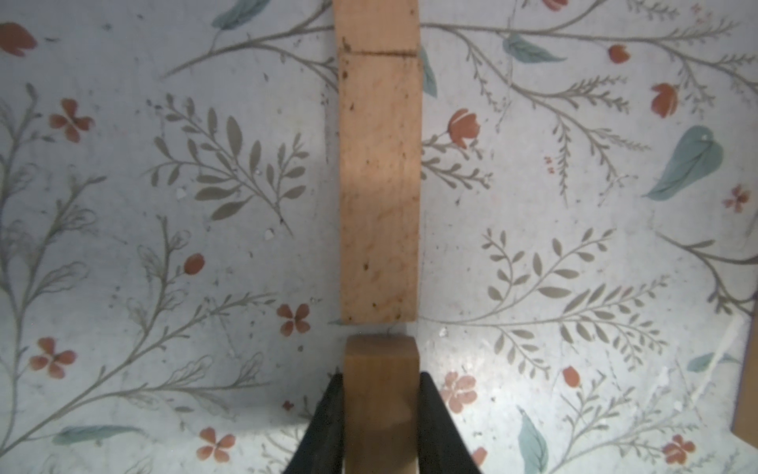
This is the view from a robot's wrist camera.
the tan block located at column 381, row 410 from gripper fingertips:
12 millimetres
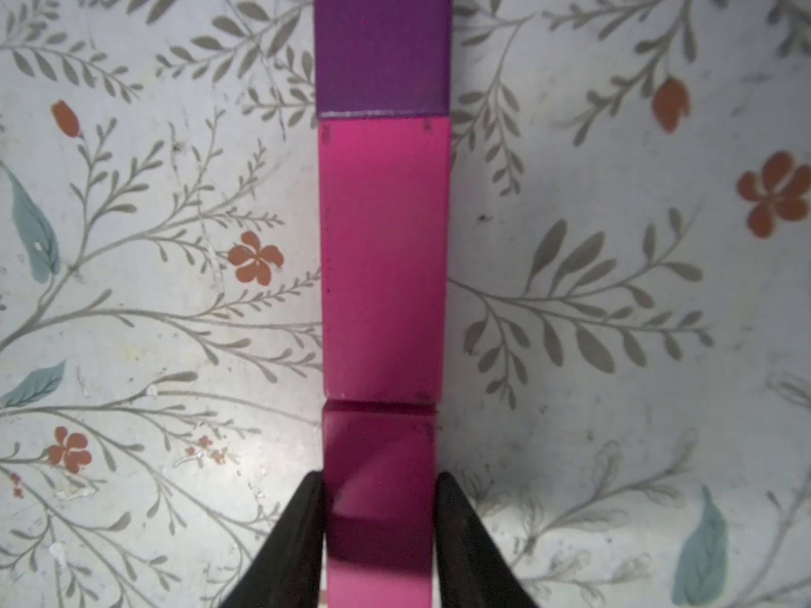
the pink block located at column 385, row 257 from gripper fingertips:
62 millimetres
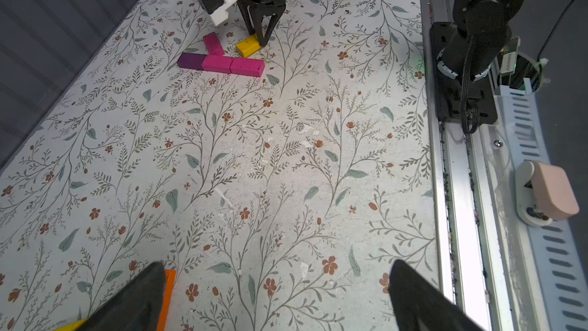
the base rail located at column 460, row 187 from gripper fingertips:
300 millimetres
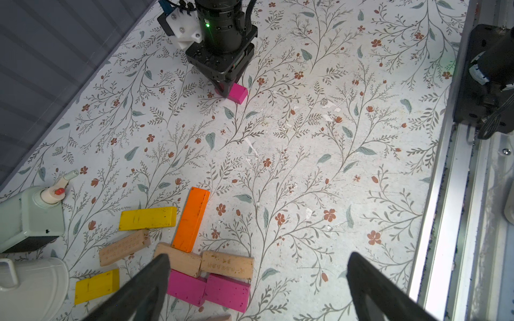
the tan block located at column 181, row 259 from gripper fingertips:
219 millimetres
